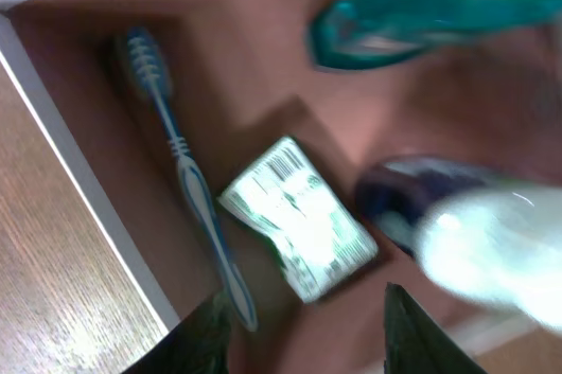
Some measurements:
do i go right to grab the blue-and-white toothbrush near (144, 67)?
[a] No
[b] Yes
[a] No
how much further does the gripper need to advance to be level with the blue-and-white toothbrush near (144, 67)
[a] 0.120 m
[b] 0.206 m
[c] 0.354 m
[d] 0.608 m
[a] 0.120 m
